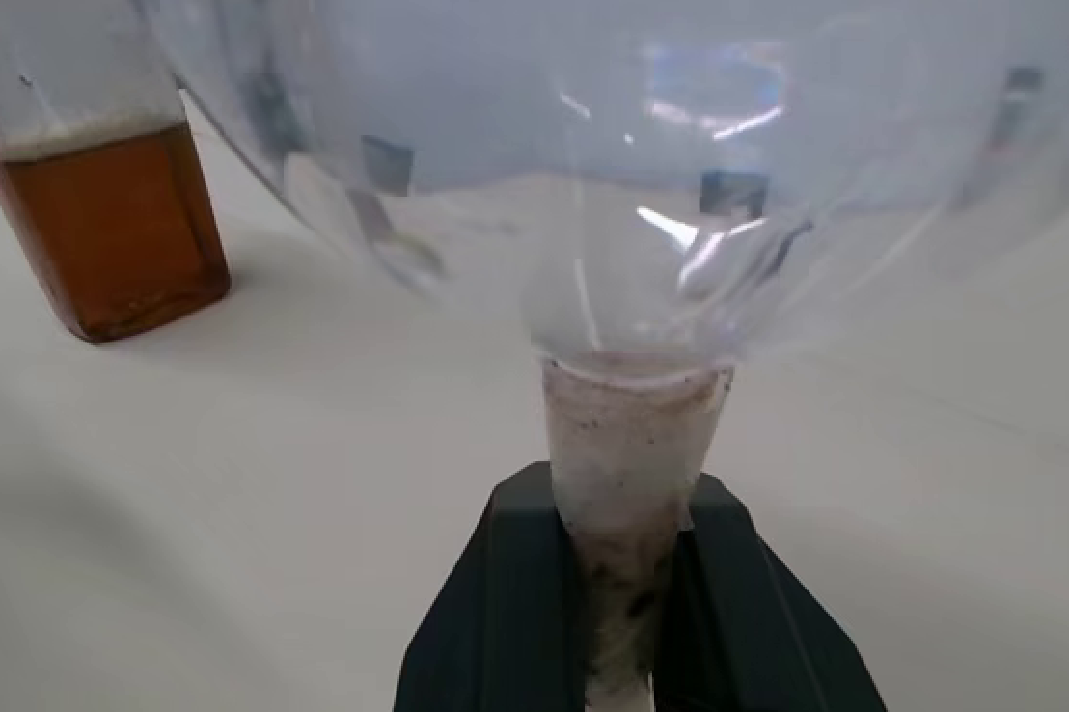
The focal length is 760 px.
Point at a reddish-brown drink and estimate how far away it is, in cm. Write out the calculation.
Location: (116, 230)
Edges: (22, 245), (206, 190)
Apparent size = √((206 - 22)² + (245 - 190)²) = 192 px
Real size ≈ 6.2 cm
Depth = focal length · real size / apparent size = 760 · 6.2 / 192 = 24.5 cm
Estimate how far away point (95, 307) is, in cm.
25.9
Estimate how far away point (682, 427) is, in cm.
6.3
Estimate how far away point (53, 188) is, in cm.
23.8
